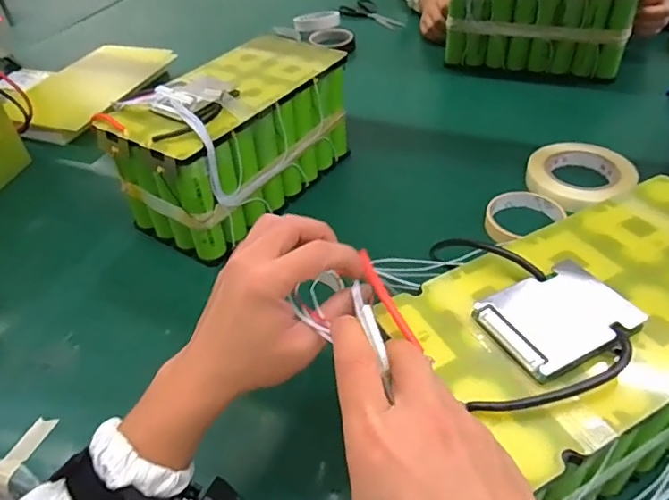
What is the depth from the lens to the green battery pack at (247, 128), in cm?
64.0
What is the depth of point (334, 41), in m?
1.004
